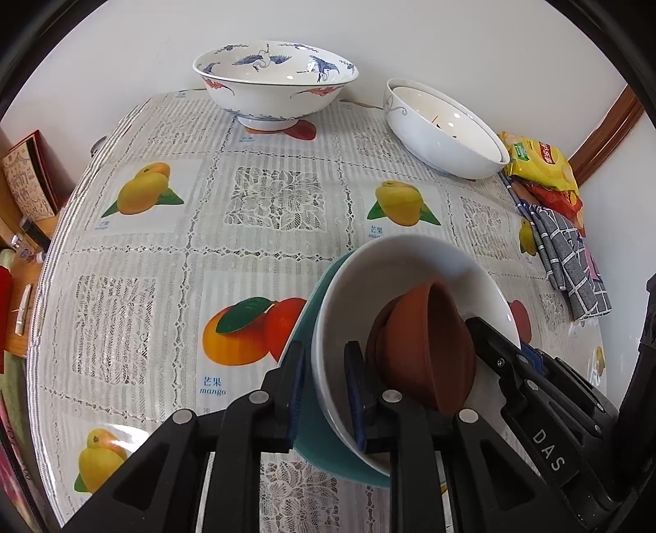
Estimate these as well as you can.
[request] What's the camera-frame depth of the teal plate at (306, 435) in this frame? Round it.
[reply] roughly 10 cm
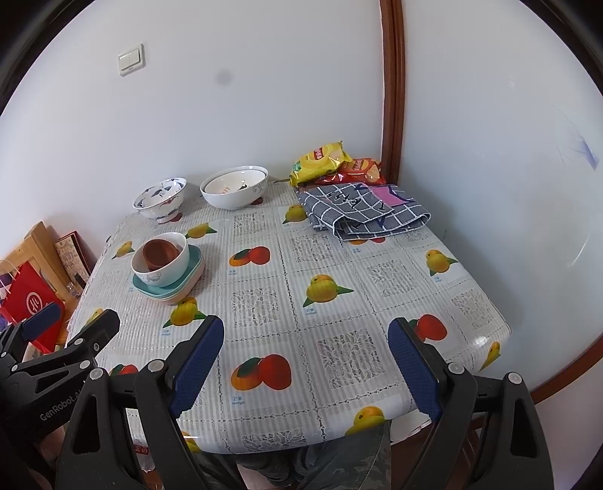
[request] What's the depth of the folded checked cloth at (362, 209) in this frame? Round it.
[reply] roughly 52 cm
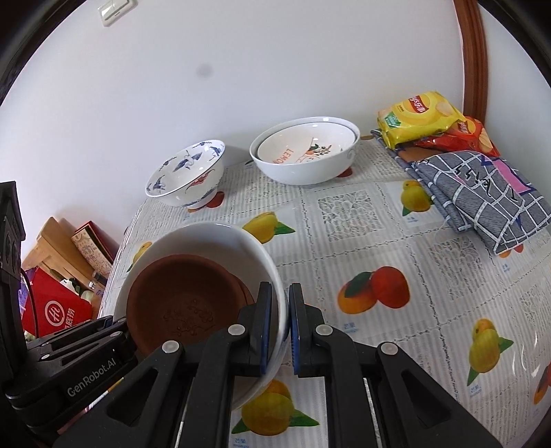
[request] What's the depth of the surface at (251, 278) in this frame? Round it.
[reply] roughly 13 cm
